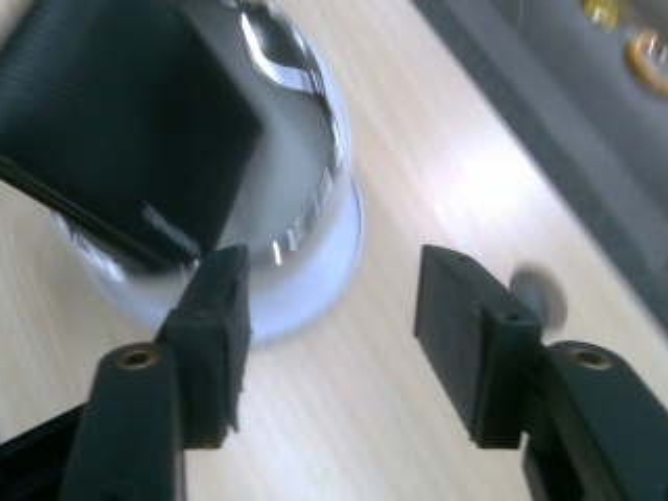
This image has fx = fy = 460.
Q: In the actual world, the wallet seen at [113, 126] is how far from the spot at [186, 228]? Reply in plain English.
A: About 2.0 inches.
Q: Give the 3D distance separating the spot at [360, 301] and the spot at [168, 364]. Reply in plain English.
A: That's roughly 8.1 inches.
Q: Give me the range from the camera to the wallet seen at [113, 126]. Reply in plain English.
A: About 6.4 inches.
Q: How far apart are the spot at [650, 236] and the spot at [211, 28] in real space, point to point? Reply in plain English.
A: Straight line: 61.5 inches.
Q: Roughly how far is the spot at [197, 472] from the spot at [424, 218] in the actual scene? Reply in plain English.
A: Best guess: 8.0 inches.
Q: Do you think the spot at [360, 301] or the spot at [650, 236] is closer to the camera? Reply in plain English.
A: The spot at [360, 301] is nearer the lens.
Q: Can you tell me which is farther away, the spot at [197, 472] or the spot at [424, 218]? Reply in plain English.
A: The spot at [424, 218] sits farther back.
